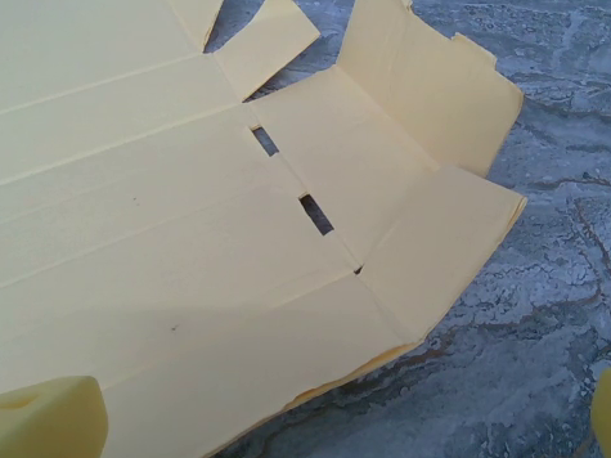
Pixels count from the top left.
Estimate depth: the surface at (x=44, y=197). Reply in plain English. 0.194 m or so.
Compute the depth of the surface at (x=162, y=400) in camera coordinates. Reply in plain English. About 0.147 m.
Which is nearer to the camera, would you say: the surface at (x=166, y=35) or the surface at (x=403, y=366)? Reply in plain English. The surface at (x=403, y=366), by the look of it.
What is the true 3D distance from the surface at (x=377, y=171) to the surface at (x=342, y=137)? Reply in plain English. approx 0.023 m
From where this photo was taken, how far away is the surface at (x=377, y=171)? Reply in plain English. The camera is 0.194 m from the surface at (x=377, y=171).
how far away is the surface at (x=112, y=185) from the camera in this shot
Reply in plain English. Depth: 0.196 m.
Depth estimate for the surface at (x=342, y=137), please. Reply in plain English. Looks like 0.205 m.
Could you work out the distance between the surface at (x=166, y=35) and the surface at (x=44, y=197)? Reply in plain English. About 0.105 m, straight-line.
